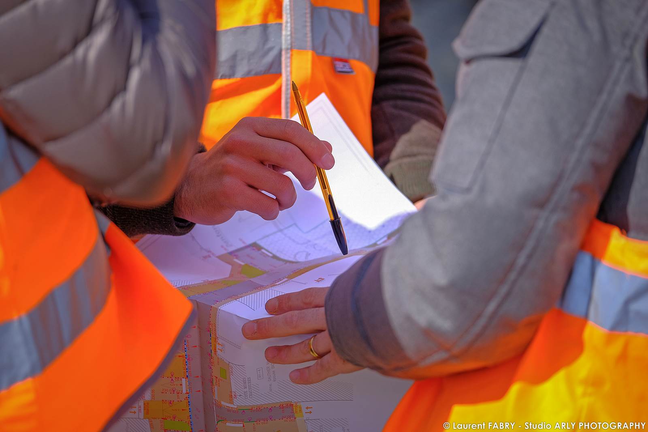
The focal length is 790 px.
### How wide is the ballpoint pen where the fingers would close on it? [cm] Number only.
0.6

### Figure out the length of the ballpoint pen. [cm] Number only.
14.2

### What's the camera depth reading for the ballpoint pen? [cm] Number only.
61.7

